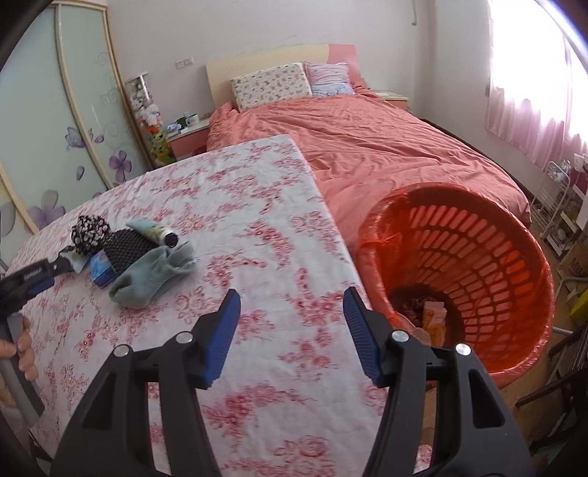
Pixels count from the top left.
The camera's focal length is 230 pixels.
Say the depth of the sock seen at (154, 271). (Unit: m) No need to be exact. The sock seen at (154, 271) sits about 0.18 m away.
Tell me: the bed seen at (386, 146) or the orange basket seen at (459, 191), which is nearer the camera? The orange basket.
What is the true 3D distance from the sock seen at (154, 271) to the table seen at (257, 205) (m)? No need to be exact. I'd say 0.14 m.
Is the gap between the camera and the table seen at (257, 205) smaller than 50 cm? Yep
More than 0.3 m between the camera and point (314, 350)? Nope
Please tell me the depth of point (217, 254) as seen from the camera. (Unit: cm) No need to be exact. Close to 22 cm.
